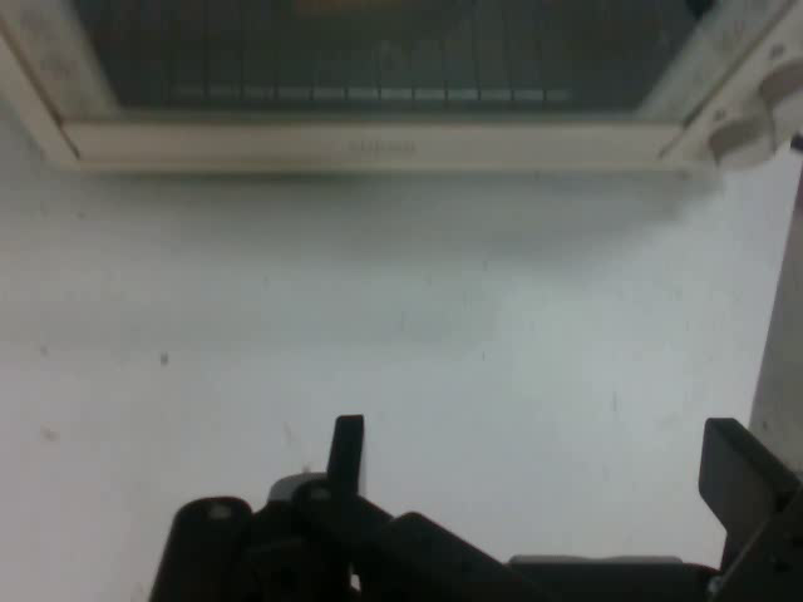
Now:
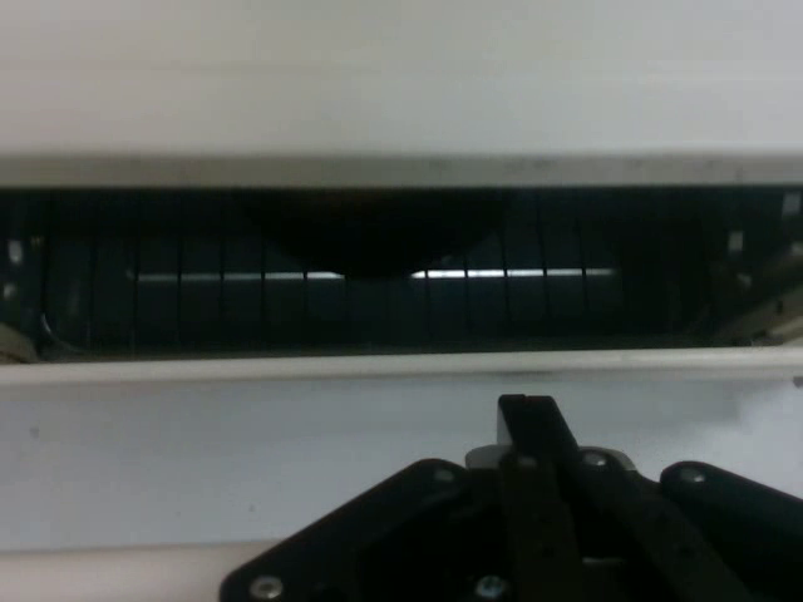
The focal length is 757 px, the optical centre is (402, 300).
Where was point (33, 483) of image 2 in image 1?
[84, 251]
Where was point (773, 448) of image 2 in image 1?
[705, 235]
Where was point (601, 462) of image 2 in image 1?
on the gripper
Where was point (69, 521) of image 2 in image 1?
[115, 281]
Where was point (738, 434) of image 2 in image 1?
[676, 224]
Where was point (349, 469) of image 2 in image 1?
[350, 247]
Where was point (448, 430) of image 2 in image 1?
[433, 219]
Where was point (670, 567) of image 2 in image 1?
on the gripper
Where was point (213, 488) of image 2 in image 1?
[237, 259]
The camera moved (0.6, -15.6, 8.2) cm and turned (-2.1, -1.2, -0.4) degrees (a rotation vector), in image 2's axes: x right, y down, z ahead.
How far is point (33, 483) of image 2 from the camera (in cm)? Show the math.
Same point in image 1: (84, 251)
Lens distortion: small
Corrected for the turn = (84, 251) rotated by (2.1, 1.2, 0.4) degrees = (102, 221)
Parallax in y = 221 - 483 = -262 px
Pixels from centre = 221 - 300 = -79 px
Depth = (focal length * move down - pixels from centre * move ahead) / parallax = (757 * (-15.6) - (-79) * 8.2) / (-262) = (-11809.2 - (-647.8)) / (-262) = -11161.4 / (-262) = 42.6 cm
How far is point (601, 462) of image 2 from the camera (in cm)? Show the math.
Same point in image 1: it moves with the camera, so can't triangulate
Estimated depth ~ 13.2 cm
